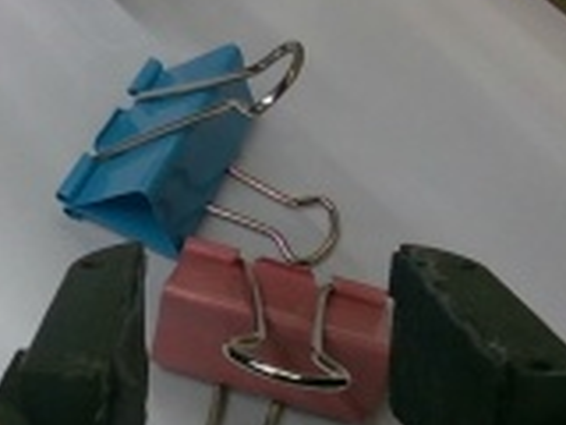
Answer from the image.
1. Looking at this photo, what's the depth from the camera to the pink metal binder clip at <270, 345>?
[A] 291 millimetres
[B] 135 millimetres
[B]
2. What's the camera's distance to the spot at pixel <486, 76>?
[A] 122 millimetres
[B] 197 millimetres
[B]
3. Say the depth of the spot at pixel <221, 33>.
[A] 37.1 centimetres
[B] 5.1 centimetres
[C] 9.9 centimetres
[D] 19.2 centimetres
[D]
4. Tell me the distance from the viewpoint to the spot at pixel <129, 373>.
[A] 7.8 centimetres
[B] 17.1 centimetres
[A]
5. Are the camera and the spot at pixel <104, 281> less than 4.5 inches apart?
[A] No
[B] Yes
[B]
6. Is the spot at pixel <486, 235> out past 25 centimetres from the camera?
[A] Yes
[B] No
[B]
